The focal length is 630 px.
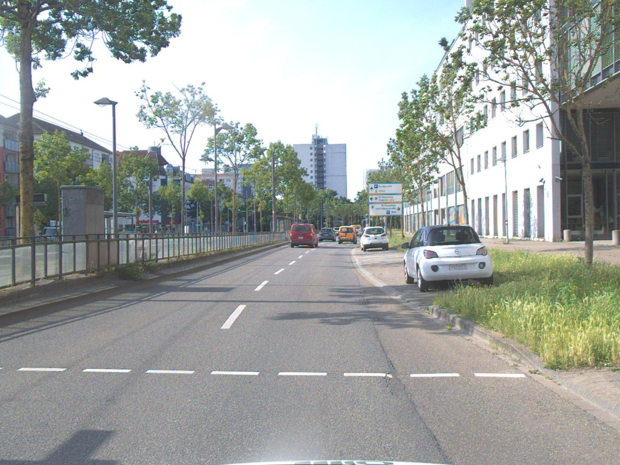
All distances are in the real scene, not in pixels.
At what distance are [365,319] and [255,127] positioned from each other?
97.2 feet

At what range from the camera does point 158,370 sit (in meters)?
6.84

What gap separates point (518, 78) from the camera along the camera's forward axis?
1333 centimetres

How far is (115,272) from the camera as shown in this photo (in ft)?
53.8

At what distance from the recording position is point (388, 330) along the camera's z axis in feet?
30.7

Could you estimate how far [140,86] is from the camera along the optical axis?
25.9m

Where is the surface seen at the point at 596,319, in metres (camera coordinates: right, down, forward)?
(3.39, 0.97, 7.41)

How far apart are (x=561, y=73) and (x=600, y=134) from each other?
2501 cm

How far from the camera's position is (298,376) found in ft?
21.3

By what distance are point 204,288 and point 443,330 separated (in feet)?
26.8

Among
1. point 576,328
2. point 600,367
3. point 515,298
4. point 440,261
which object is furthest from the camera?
point 440,261

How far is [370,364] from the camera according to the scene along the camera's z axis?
23.4 ft

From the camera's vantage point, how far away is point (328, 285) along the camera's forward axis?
16.7 meters

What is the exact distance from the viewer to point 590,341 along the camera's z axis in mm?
6757

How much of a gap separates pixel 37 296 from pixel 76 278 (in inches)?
79.9

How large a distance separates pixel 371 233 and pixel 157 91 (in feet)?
62.4

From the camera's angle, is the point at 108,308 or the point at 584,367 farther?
the point at 108,308

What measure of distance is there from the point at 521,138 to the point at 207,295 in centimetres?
3092

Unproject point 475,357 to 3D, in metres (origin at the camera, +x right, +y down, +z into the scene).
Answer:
(1.93, 1.38, 7.28)

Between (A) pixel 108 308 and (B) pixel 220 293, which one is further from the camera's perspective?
(B) pixel 220 293

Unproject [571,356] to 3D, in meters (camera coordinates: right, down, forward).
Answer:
(2.78, 1.25, 6.65)

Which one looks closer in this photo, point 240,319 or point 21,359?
point 21,359

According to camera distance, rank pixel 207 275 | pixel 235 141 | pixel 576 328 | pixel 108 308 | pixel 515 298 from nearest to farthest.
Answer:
pixel 576 328
pixel 515 298
pixel 108 308
pixel 207 275
pixel 235 141
